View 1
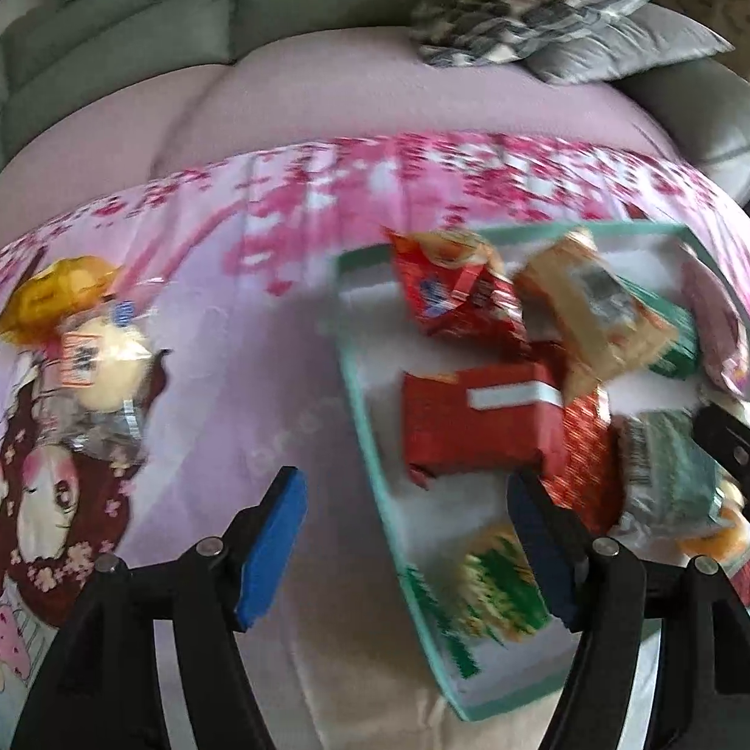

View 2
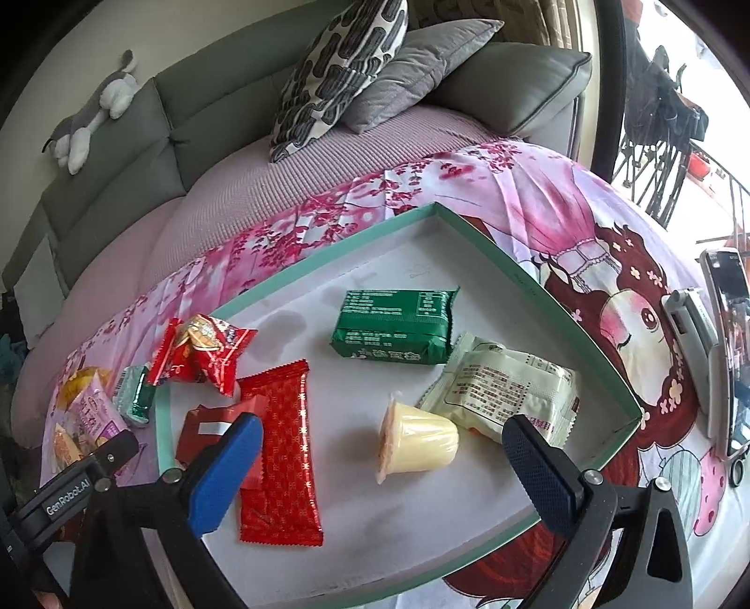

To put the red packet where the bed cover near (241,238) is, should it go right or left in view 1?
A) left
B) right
A
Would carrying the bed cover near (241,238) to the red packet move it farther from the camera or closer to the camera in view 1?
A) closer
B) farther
A
